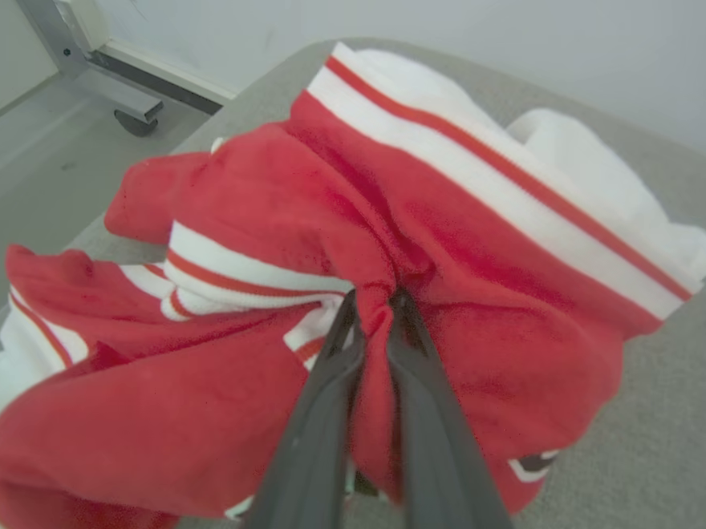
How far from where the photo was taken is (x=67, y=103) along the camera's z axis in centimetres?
63.4

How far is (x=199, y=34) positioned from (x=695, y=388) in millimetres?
641

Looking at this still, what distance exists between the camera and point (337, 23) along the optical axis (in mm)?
442

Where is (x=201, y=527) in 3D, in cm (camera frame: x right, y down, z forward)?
(-5.4, 9.5, 13.4)

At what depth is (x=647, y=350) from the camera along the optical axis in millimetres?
182

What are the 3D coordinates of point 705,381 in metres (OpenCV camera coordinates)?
(0.172, 0.057, 0.174)

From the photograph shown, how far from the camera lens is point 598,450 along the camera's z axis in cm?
15.2

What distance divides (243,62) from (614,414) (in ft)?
1.88

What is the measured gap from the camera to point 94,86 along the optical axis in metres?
0.64

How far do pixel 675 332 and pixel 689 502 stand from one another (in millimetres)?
85

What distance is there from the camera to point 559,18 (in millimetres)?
346

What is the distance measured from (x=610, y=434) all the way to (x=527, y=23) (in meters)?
0.36

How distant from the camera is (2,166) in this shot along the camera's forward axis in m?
0.60

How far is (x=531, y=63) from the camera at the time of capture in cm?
38.0

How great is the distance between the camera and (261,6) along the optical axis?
0.47m

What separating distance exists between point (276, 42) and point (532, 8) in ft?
0.97

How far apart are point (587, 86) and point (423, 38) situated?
17.0cm

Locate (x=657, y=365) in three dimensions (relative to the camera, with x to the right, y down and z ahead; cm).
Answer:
(14.8, 4.9, 17.8)
